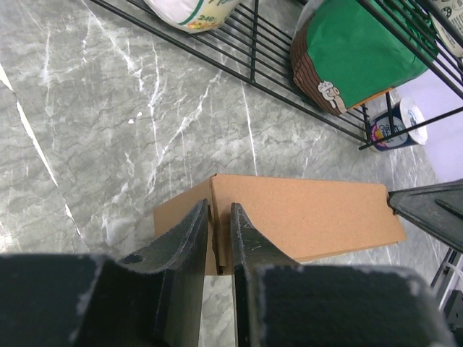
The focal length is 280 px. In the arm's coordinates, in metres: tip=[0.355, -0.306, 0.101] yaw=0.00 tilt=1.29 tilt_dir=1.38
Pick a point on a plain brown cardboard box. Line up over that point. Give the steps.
Plain brown cardboard box: pixel (314, 220)
Where the gripper would land: (219, 208)
Offset right in the image ≈ 0.066 m
Offset up in the image ≈ 0.001 m
Image right, in the arm's axes = (cos(yaw), sin(yaw)) = (cos(0.00), sin(0.00)) = (1.000, 0.000)
Image up, in the arm's axes = (-sin(yaw), cos(yaw)) = (0.000, 1.000)
Move = offset right × image right + offset up × image up = 0.066 × (1.000, 0.000) + 0.001 × (0.000, 1.000) = (0.066, 0.001) m
Goal = tip + move = (0.355, -0.306) + (0.066, 0.001) = (0.421, -0.305) m
Distance to move = √(0.066² + 0.001²) = 0.066 m
Lined up before the move (within 0.02 m)? 0.066 ≥ 0.02, so no
